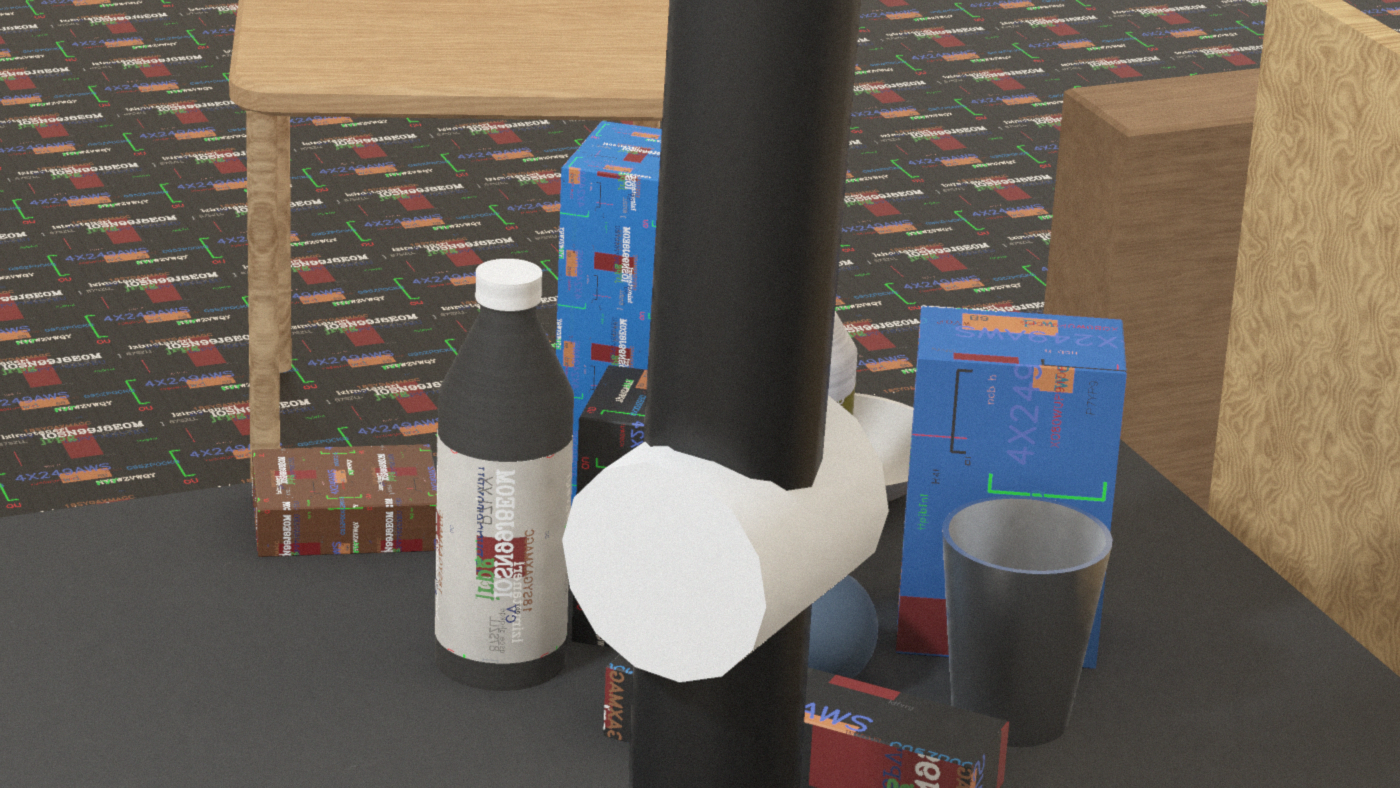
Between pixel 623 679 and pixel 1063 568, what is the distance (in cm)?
21.6

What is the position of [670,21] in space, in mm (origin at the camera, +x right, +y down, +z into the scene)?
(-11, -139, 1304)

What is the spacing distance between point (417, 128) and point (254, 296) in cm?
114.8

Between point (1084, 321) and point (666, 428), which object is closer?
point (666, 428)

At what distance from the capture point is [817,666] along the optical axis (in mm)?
1633

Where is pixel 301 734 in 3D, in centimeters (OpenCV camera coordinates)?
(-18.3, 15.7, 160.7)

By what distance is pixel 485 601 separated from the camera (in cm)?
163.1

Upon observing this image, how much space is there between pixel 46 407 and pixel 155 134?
2.593 feet

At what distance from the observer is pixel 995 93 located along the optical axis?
14.969ft

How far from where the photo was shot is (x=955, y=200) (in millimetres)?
4212

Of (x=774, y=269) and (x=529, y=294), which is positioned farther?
(x=529, y=294)

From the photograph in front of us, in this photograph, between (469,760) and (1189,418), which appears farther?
(1189,418)

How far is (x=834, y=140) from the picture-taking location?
1.31 m

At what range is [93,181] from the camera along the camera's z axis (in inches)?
163.24

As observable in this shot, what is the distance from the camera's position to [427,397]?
11.944 ft

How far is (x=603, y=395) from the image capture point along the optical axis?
1668 millimetres

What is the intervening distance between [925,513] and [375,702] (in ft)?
0.90
